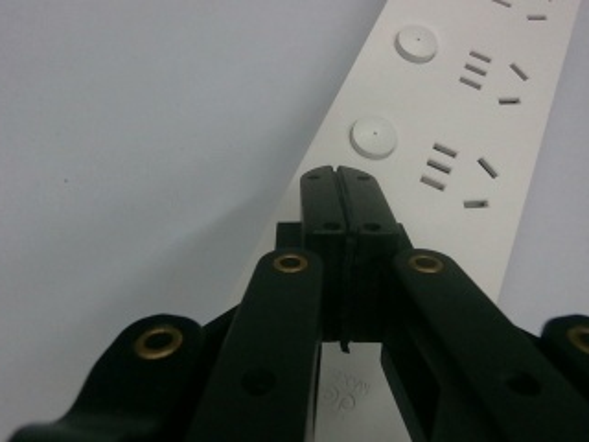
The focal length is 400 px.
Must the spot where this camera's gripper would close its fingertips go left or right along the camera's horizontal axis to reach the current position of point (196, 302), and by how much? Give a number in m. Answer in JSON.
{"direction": "left", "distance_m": 0.041}

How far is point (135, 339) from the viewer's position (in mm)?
62

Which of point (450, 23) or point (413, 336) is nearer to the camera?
point (413, 336)

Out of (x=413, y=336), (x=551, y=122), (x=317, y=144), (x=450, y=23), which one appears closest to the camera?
(x=413, y=336)

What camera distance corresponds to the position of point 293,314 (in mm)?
64

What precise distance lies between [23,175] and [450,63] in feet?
0.524

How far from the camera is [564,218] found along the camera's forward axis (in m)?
0.156

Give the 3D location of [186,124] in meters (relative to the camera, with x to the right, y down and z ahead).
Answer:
(-0.042, -0.038, 0.158)

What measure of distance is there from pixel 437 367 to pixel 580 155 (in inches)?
6.10

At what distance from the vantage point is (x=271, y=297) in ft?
0.221

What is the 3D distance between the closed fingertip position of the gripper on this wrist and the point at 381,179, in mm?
26

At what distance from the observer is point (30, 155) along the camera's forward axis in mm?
151

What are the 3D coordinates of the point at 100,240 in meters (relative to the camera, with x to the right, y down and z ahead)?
(-0.067, 0.007, 0.141)

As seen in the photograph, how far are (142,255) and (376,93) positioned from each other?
0.097 meters

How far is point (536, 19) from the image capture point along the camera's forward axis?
0.489ft

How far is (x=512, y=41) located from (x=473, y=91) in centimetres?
2.9

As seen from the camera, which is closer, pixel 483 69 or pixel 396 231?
pixel 396 231

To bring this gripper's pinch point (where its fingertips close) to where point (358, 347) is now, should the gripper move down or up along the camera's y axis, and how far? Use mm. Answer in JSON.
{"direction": "down", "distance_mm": 34}

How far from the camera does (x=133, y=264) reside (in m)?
0.139

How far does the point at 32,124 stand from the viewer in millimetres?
156

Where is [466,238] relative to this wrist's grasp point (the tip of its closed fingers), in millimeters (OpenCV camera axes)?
(44, 10, 11)

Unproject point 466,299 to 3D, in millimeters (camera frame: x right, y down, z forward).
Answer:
(29, 13, 67)

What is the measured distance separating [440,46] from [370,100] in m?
0.037

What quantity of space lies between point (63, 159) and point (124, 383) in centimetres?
12.3

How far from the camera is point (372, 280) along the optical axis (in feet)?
0.273

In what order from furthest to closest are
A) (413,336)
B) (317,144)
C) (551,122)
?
1. (551,122)
2. (317,144)
3. (413,336)

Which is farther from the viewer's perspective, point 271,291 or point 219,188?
point 219,188
